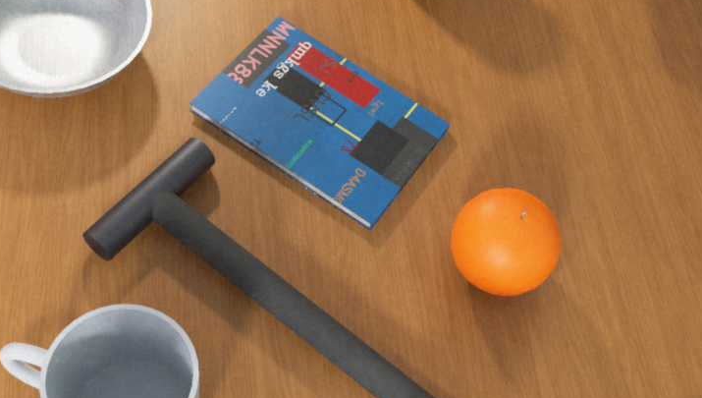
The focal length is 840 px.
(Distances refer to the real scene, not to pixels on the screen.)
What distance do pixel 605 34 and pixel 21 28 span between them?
0.519 metres

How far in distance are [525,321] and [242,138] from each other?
261mm

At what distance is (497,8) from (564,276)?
0.900 feet

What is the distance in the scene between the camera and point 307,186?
662mm

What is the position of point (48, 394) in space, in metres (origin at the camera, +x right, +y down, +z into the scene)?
(-0.170, 0.110, 0.473)

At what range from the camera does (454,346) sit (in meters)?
0.615

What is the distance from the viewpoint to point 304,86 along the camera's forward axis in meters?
0.699

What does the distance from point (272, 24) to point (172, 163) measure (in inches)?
6.80

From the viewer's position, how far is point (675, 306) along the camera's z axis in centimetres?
66.0

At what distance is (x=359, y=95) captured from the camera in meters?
0.703

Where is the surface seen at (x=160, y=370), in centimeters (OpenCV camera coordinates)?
(-12.9, 11.6, 57.0)

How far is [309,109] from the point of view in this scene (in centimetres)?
68.8

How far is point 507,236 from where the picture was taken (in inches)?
23.04

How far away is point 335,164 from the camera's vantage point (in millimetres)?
665

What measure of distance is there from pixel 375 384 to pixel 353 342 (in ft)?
0.105

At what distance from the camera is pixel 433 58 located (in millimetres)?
748

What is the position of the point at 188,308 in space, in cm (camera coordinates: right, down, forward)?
(-11.6, 7.7, 59.9)

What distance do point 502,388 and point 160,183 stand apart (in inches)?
11.36
